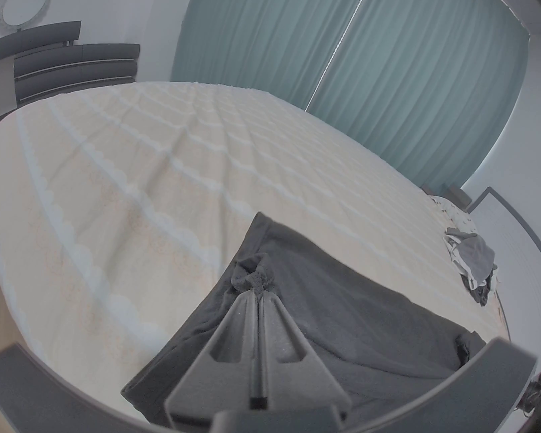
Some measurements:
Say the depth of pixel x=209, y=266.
0.133 meters

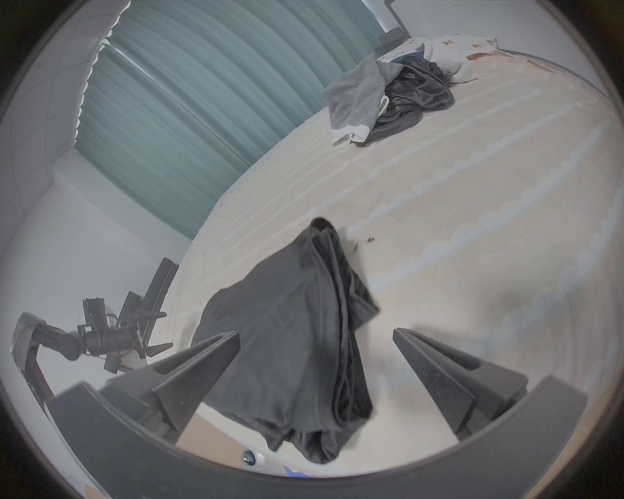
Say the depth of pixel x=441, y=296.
0.101 meters

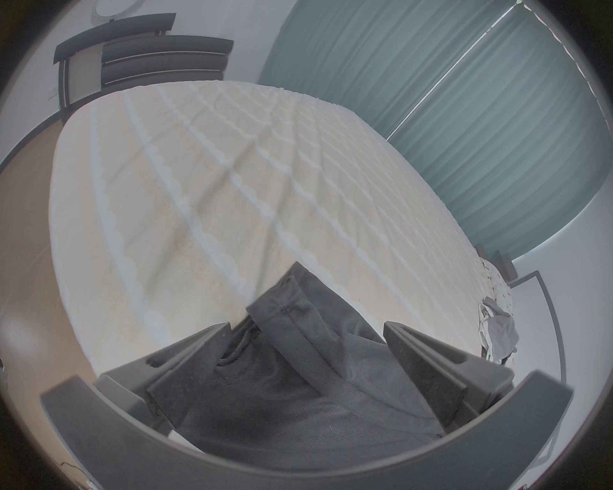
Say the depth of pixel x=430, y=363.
0.047 meters

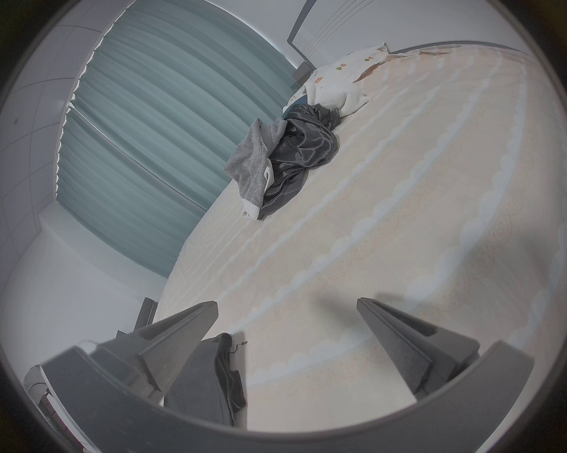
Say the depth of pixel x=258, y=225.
0.318 meters

